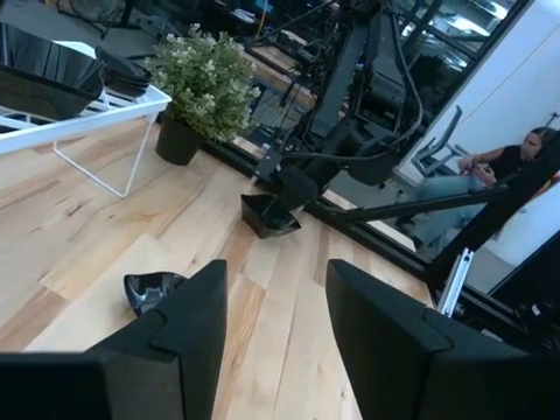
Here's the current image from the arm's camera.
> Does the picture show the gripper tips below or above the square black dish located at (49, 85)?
below
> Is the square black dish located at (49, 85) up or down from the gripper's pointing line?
up
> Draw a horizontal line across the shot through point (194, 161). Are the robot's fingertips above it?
no
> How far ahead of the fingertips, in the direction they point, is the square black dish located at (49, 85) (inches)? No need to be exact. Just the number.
8
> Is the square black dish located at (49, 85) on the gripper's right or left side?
left
